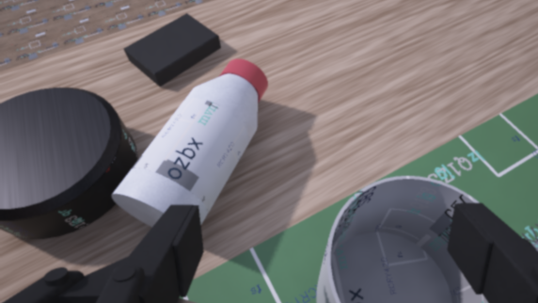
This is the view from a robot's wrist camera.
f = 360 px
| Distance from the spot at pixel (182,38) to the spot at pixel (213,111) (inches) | 4.2 inches |
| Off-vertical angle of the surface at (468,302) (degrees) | 1 degree |
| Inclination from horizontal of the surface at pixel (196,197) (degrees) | 58 degrees |
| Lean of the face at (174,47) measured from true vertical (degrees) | 90 degrees |
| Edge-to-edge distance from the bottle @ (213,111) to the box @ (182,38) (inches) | 1.6 inches |
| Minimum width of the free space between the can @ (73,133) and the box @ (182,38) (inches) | 1.6 inches |
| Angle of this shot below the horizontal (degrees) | 57 degrees |
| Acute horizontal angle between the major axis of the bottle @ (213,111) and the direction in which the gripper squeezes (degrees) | 68 degrees |
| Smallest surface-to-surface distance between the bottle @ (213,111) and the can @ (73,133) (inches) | 0.4 inches |
